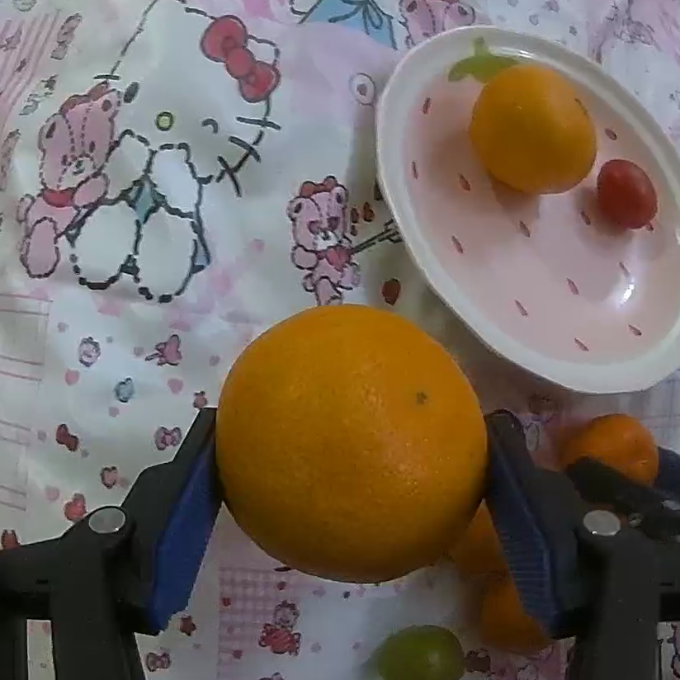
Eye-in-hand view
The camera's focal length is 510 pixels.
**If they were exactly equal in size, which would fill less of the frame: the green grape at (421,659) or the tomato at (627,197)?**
The tomato.

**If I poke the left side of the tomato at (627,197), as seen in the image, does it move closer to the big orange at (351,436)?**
No.

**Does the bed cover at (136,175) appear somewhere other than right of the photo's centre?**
Yes.

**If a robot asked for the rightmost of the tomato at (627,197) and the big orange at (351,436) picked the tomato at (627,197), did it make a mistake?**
No.

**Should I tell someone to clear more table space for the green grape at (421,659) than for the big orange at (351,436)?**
No.

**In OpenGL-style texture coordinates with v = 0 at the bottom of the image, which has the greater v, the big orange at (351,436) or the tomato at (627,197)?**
The tomato.

